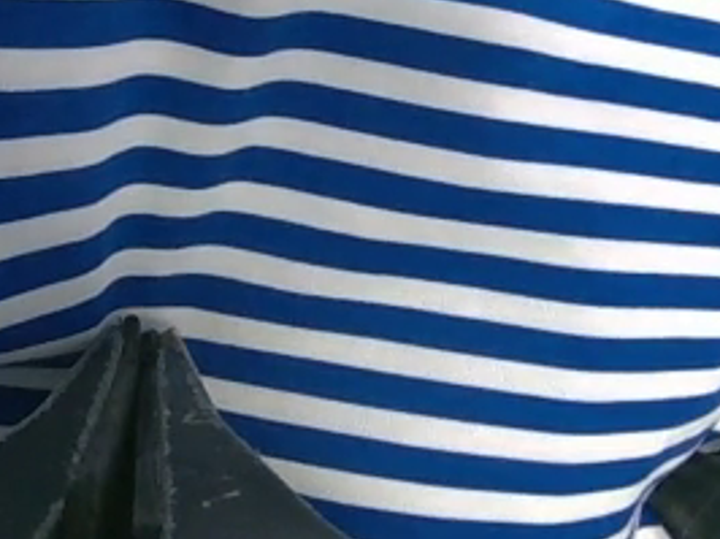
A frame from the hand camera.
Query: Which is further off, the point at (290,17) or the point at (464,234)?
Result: the point at (464,234)
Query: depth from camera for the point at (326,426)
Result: 0.162 metres
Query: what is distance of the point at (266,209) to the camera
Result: 0.147 metres
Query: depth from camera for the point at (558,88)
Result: 0.162 metres
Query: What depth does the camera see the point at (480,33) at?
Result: 0.152 metres
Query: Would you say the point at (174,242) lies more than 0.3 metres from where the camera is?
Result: no
